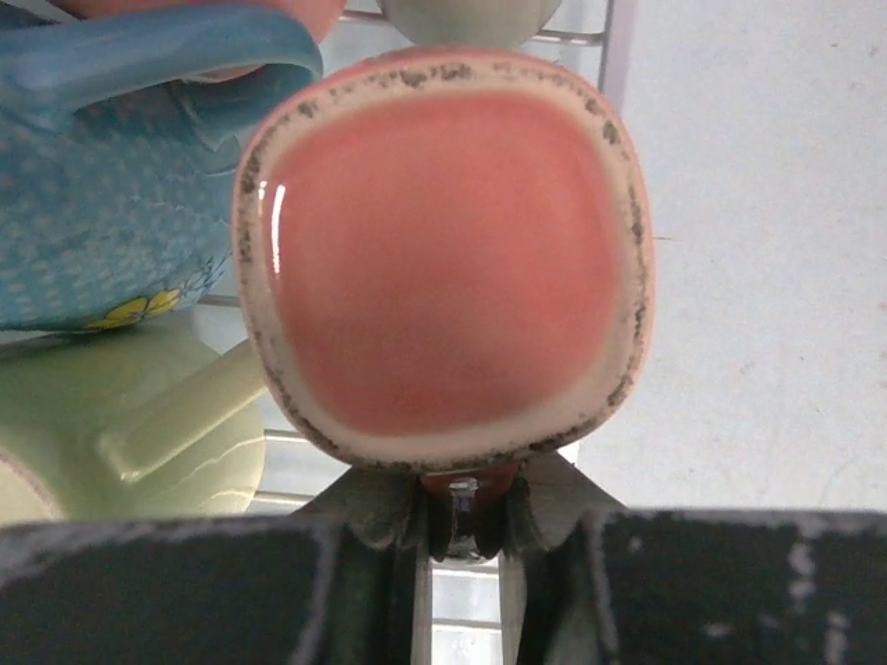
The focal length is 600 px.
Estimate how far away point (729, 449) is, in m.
0.261
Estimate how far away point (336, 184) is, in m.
0.076
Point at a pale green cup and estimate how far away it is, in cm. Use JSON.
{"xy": [74, 430], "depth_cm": 13.2}
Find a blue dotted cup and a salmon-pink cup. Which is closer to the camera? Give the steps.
Blue dotted cup: at (46, 180), depth ≈ 11.3 cm
Salmon-pink cup: at (446, 276), depth ≈ 7.9 cm
Comparison: 7.9 < 11.3
Closer: salmon-pink cup
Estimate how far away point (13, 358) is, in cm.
14.1
